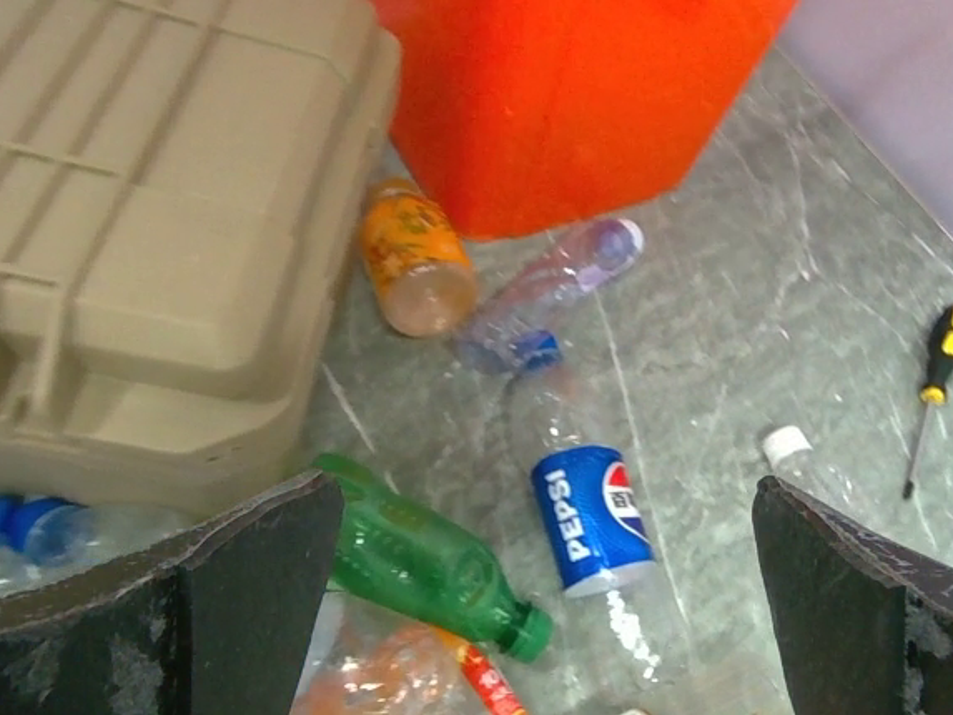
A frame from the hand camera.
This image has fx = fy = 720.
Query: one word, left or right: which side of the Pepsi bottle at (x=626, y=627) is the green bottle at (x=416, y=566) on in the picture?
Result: left
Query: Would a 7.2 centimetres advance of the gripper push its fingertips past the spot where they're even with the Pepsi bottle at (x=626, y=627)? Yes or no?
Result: no
